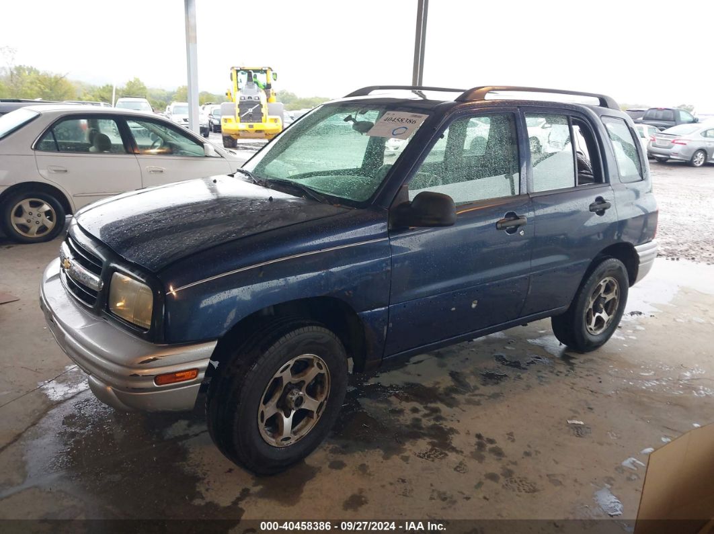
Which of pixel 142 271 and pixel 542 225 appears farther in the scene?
pixel 542 225

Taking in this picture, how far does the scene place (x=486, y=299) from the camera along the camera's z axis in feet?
10.4

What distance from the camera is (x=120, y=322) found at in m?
2.34

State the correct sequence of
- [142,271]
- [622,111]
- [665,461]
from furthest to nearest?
[622,111] → [142,271] → [665,461]

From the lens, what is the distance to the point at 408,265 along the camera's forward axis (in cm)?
278

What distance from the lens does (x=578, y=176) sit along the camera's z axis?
12.0 feet

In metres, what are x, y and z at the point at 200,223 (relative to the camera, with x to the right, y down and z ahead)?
(-0.71, -0.20, 2.60)

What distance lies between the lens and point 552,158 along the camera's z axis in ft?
11.4

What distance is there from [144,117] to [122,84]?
33.8 meters

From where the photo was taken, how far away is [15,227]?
5863 millimetres

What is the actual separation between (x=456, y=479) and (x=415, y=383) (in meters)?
0.91

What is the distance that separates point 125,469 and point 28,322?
6.51 feet

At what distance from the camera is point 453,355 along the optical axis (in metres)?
3.95

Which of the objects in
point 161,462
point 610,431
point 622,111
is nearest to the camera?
point 161,462

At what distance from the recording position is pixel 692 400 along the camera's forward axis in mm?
3541

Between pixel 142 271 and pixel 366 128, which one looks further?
pixel 366 128

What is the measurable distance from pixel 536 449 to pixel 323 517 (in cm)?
121

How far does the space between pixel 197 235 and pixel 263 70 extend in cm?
1769

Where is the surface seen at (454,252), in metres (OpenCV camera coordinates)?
(0.50, -0.07, 2.94)

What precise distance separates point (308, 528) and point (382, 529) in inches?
12.0

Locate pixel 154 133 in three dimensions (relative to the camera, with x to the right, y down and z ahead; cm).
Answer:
(-226, -150, 638)

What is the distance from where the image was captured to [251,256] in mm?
2344

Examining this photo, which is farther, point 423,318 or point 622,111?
point 622,111
